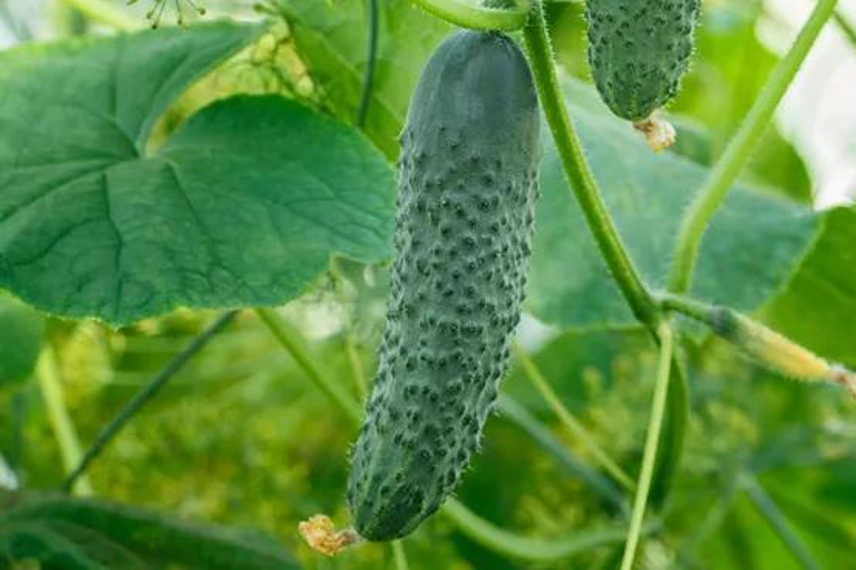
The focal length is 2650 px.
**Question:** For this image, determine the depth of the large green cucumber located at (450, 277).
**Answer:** Depth: 0.605 meters.

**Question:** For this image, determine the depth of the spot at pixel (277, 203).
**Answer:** Depth: 0.736 meters.

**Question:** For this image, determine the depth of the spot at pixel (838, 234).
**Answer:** Depth: 0.905 meters.

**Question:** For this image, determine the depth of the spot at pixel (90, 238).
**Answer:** Depth: 0.706 meters.

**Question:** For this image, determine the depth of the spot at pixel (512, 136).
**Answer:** Depth: 0.618 meters.

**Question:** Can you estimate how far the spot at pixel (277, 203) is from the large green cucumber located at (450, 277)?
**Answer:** Straight line: 0.143 meters.

